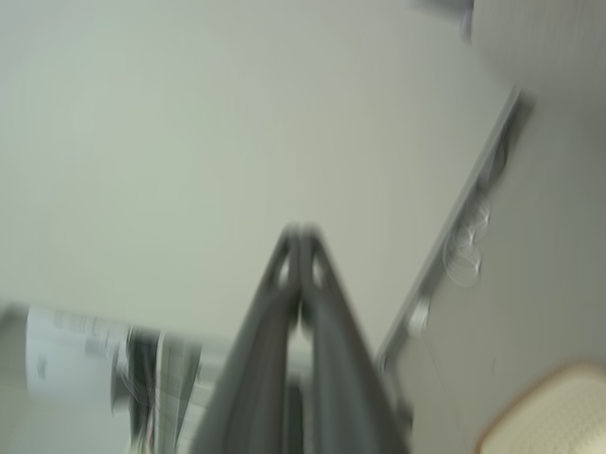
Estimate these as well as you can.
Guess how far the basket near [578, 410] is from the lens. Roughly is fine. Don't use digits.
forty-one centimetres
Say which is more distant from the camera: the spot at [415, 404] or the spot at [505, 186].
the spot at [415, 404]
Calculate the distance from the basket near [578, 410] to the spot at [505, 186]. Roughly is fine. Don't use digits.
fifty centimetres
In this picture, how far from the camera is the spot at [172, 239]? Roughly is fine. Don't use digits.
eighty-two centimetres
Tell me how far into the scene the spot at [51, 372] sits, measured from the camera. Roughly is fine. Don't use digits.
one hundred thirty-eight centimetres
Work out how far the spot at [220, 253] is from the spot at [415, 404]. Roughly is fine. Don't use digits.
sixty-nine centimetres
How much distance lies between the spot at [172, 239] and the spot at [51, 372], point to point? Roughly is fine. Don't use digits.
one hundred eleven centimetres
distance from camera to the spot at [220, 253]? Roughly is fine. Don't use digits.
eighty-five centimetres
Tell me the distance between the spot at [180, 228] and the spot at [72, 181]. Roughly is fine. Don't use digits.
twenty-six centimetres
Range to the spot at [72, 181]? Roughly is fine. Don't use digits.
seventy-four centimetres
